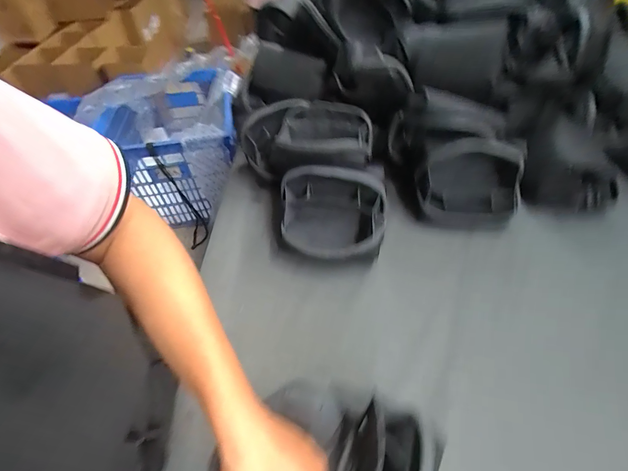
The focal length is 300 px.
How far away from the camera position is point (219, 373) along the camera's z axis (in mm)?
218

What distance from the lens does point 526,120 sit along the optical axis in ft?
1.985

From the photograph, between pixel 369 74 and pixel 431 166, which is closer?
pixel 431 166

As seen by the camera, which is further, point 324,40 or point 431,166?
point 324,40

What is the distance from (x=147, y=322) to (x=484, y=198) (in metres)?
0.513

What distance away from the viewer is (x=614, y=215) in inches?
20.34

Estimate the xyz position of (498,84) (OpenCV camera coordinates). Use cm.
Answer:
(37.9, -31.0, 61.5)

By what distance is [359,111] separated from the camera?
554 mm

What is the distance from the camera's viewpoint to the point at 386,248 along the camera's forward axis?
0.572 meters

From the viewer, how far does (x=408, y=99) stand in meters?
0.520

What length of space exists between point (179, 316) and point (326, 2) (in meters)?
0.865

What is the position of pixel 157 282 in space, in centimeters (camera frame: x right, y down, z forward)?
(-12.5, 3.8, 24.6)

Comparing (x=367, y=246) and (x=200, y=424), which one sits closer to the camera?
(x=200, y=424)

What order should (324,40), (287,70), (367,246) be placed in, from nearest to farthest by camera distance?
(367,246) → (324,40) → (287,70)

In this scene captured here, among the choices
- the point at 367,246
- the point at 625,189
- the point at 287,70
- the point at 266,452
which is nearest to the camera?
the point at 266,452

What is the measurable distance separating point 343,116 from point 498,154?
0.266m

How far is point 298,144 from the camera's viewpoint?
19.18 inches

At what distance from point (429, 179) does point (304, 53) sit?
0.500 m

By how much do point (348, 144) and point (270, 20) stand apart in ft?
2.220

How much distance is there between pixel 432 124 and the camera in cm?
47.1

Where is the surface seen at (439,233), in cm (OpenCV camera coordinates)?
(22.7, -0.4, 53.7)

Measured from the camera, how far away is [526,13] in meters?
0.586

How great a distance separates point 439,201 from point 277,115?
0.349m
